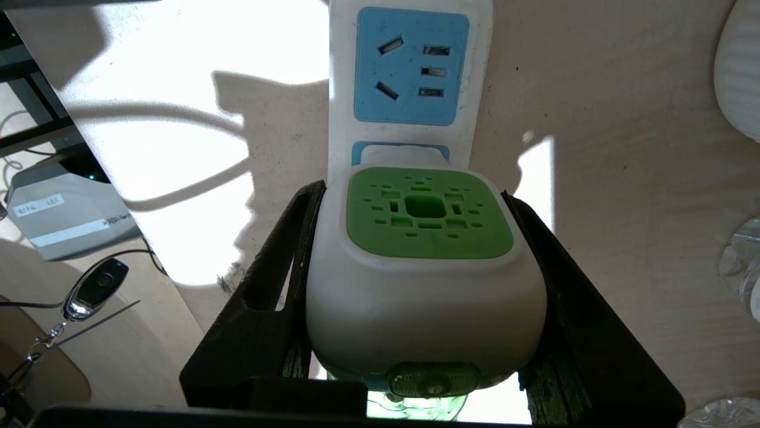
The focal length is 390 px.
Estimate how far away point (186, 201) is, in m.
0.183
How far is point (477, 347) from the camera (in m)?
0.075
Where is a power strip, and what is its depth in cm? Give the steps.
Pixel: (409, 78)
Edge pixels: (329, 89), (480, 91)
Apparent size = √((480 − 329)² + (91 − 89)²) = 151 px
True size ≈ 5.7 cm
Distance = focal length × true size / apparent size = 390 × 5.7 / 151 = 14.7 cm
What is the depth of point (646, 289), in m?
0.219
